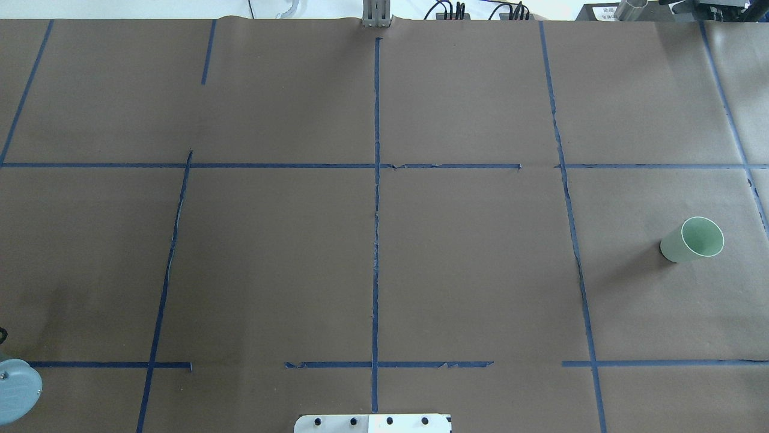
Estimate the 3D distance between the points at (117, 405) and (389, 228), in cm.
57.8
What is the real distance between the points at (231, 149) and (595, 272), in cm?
79.6
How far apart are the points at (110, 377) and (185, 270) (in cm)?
21.9
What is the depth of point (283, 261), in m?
0.825
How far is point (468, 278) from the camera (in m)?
0.815
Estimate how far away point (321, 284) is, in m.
0.807
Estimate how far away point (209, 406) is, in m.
0.730
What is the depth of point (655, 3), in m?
1.102
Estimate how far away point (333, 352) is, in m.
0.762
